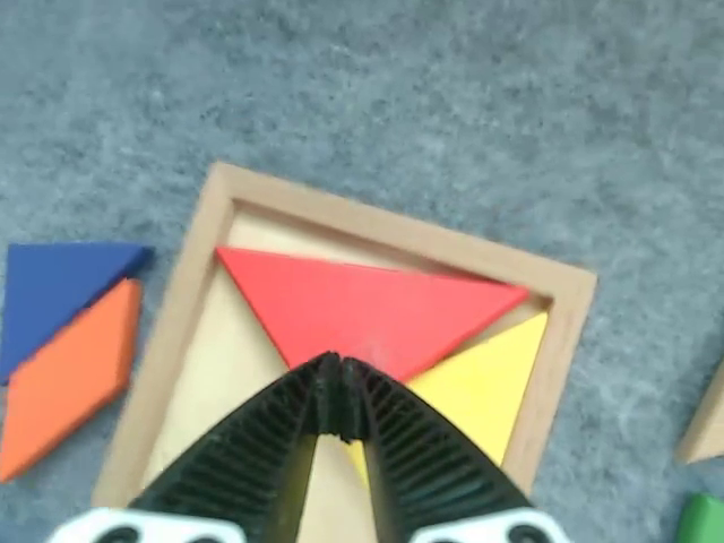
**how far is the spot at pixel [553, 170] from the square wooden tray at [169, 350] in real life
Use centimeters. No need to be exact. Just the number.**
13

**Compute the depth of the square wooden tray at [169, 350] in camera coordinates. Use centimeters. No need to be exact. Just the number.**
16

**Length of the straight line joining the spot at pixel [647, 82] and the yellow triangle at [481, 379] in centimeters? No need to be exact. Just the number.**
10

